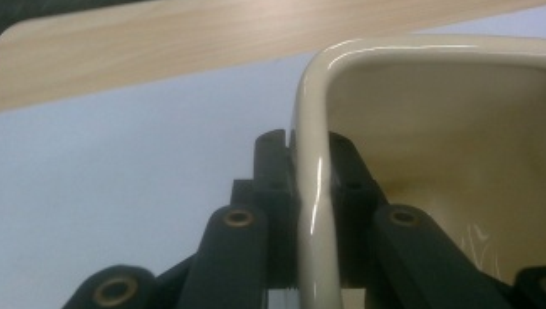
(1) the camera and point (262, 15) less than 130 millimetres apart?
[A] Yes
[B] No
Solution: B
(2) the camera and point (192, 210) less than 400 millimetres apart?
[A] No
[B] Yes
Solution: B
(3) the camera and point (4, 244) less than 300 millimetres apart?
[A] Yes
[B] No
Solution: A
(4) the camera and point (207, 66) less than 140 millimetres apart?
[A] Yes
[B] No
Solution: B
(5) the camera and point (128, 155) less than 420 millimetres apart?
[A] No
[B] Yes
Solution: B
(6) the camera and point (519, 31) less than 700 millimetres apart?
[A] Yes
[B] No
Solution: A
(7) I'd like the distance from the camera to point (353, 244).
[A] 79 millimetres
[B] 51 millimetres
[C] 34 millimetres
[D] 22 millimetres
Solution: A
